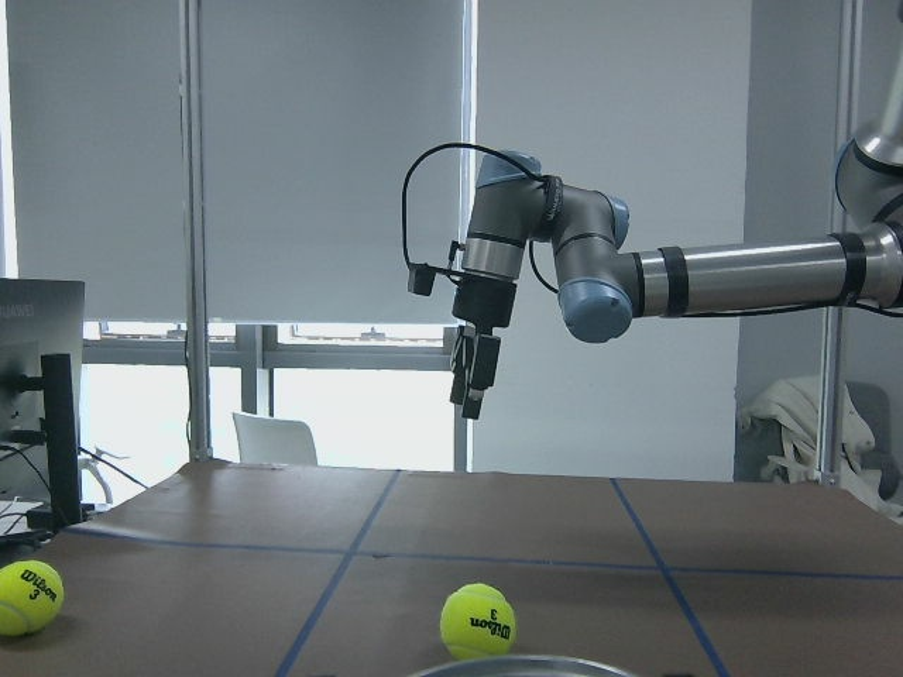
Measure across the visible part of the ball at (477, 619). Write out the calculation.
Actual span ≈ 6.6 cm
Edge pixels: (441, 623), (514, 616)
Apparent span = sqrt((514 - 441)^2 + (623 - 616)^2) = 73 px
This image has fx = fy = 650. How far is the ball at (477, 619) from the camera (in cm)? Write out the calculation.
Depth = focal length * actual span / apparent span = 650 * 6.6 / 73 = 58.8 cm
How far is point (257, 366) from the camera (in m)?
2.661
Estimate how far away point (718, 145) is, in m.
2.285
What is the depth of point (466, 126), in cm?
233.3
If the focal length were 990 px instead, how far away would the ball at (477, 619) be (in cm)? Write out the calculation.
Depth = focal length * actual span / apparent span = 990 * 6.6 / 73 = 89.5 cm
